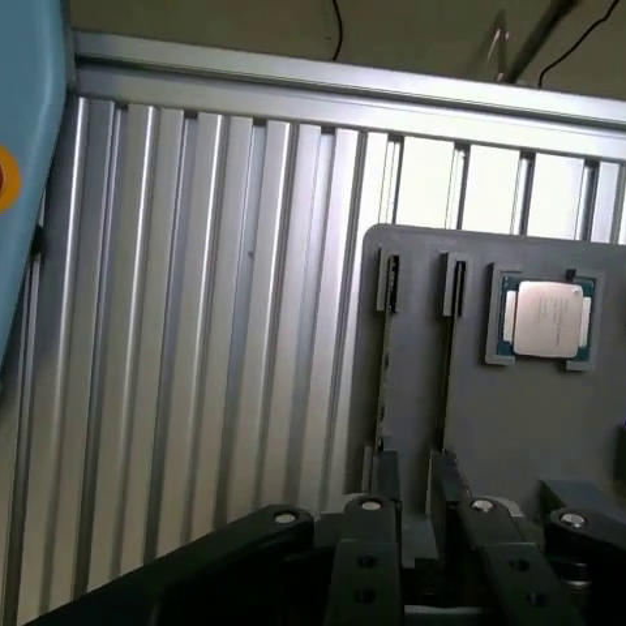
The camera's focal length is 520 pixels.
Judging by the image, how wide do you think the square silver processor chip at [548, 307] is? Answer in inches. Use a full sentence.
The real width of the square silver processor chip at [548, 307] is roughly 1.5 in.
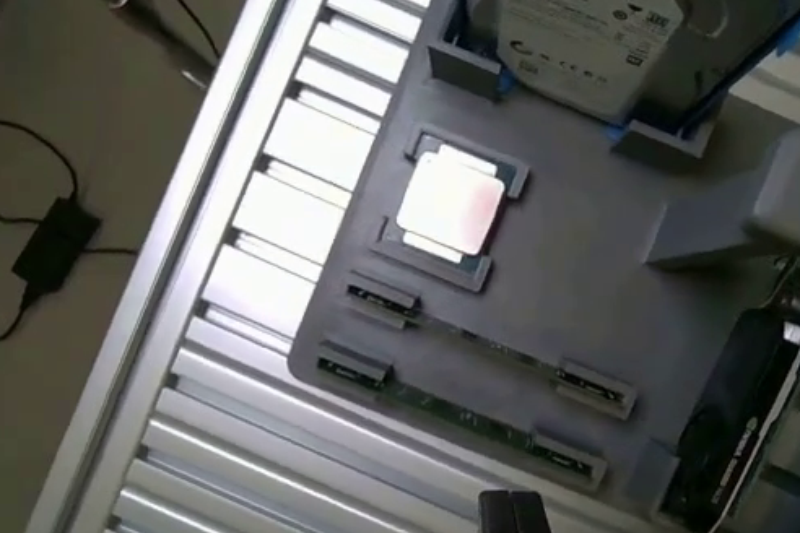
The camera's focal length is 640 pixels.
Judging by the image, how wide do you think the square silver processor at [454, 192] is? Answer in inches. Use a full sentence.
The real width of the square silver processor at [454, 192] is roughly 1.7 in.
